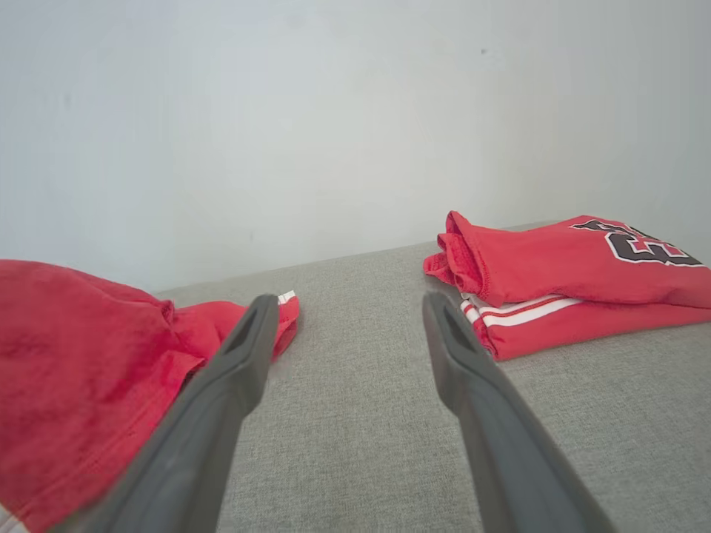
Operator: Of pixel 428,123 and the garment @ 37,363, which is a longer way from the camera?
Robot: Pixel 428,123 lies farther out.
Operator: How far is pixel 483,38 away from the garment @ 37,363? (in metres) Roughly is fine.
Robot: Around 0.59 m, point to point.
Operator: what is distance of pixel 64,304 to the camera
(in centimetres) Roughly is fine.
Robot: Maybe 22 cm.
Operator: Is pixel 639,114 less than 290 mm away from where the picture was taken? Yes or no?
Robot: no
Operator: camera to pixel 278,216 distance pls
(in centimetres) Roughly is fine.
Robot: Maybe 58 cm.
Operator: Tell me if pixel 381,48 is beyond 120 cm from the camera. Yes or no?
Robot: no
